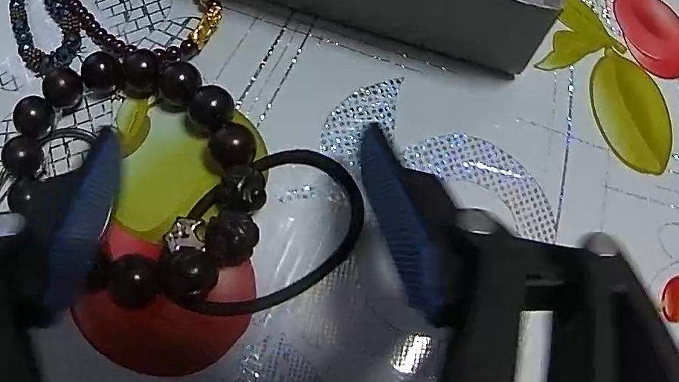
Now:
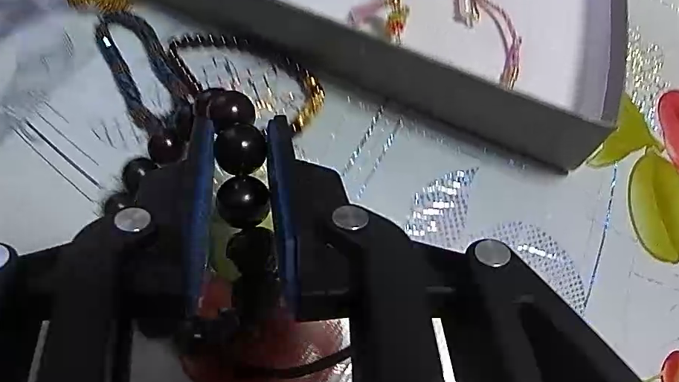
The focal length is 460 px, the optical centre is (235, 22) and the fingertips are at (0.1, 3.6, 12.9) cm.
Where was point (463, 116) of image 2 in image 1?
[383, 22]
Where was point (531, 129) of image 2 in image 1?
[464, 28]
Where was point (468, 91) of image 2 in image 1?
out of view
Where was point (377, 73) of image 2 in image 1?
out of view
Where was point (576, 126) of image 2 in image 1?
[514, 14]
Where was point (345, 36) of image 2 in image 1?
out of view
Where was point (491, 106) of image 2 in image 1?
[413, 5]
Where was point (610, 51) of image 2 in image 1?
out of view
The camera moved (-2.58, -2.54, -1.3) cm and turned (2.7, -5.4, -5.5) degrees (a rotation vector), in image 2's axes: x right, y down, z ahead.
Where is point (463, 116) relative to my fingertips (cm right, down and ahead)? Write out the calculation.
Same point in image 1: (383, 22)
Lens distortion: too large to triangulate
Estimated depth ≈ 15.9 cm
Right of the camera ≈ 8.8 cm
Down from the camera ≈ 3.6 cm
From the fingertips = (right, down, depth) - fingertips = (8.8, 3.6, 15.9) - (0.1, 3.6, 12.9) = (8.7, 0.0, 3.0) cm
If I closed now, would that point be between the fingertips? no
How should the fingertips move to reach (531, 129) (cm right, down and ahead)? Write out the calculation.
Same point in image 1: (464, 28)
Lens distortion: too large to triangulate
Estimated depth ≈ 14.1 cm
Right of the camera ≈ 11.0 cm
Down from the camera ≈ 4.0 cm
From the fingertips = (right, down, depth) - fingertips = (11.0, 4.0, 14.1) - (0.1, 3.6, 12.9) = (10.9, 0.4, 1.2) cm
If I closed now, would that point be between the fingertips? no
